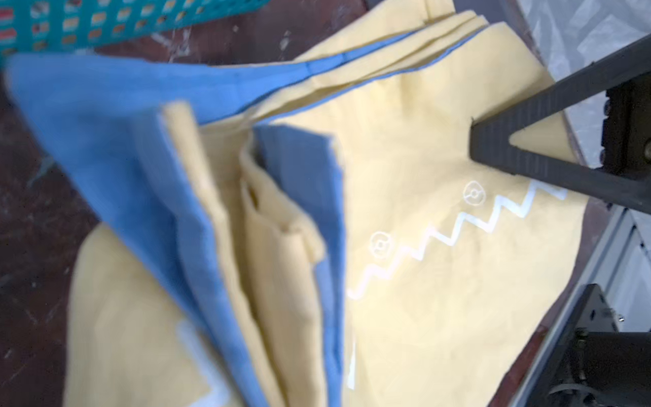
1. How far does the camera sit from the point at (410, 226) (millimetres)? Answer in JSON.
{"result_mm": 164}
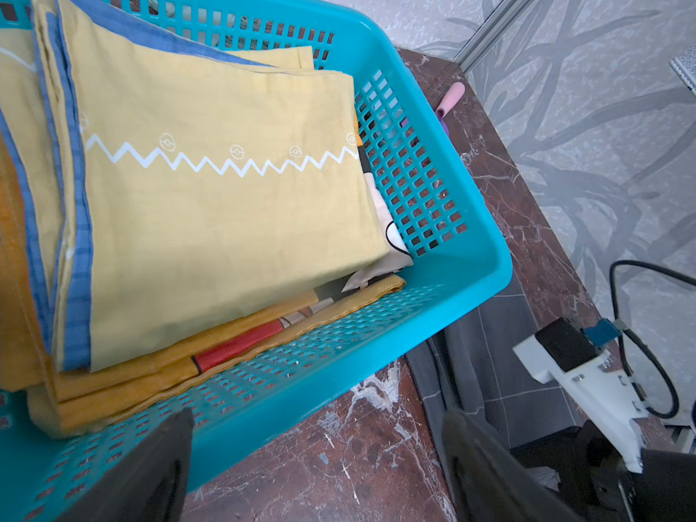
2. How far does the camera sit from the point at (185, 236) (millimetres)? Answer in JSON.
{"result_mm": 182}
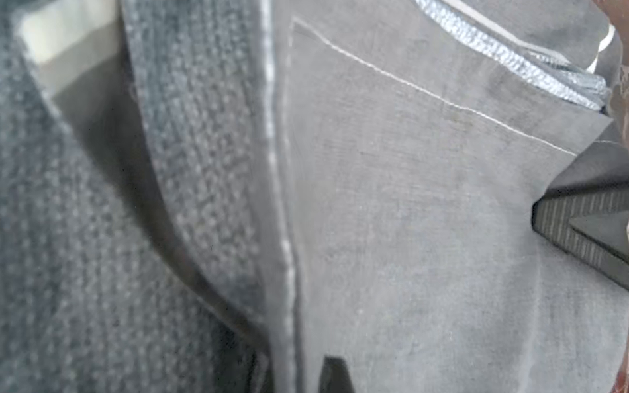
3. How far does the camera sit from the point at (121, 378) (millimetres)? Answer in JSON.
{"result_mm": 89}
